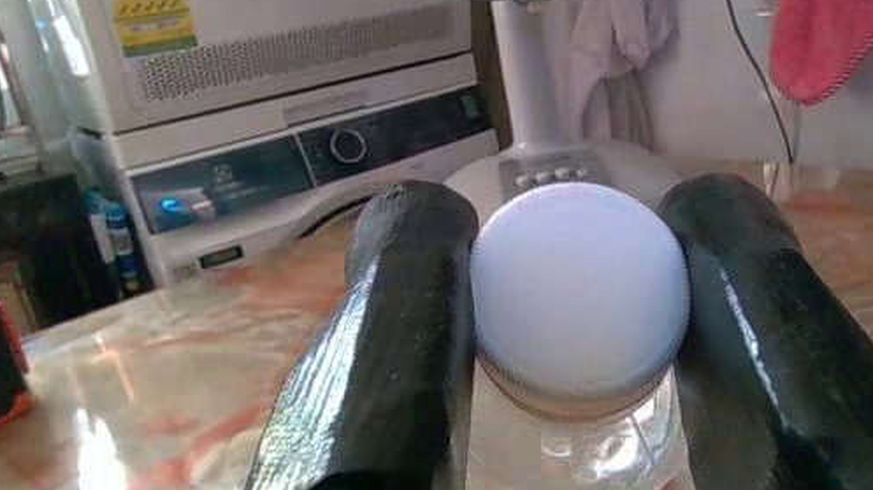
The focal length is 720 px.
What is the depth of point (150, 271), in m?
0.927
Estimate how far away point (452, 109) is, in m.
1.067
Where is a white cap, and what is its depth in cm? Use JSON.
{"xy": [577, 267], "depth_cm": 8.6}
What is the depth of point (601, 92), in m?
0.998
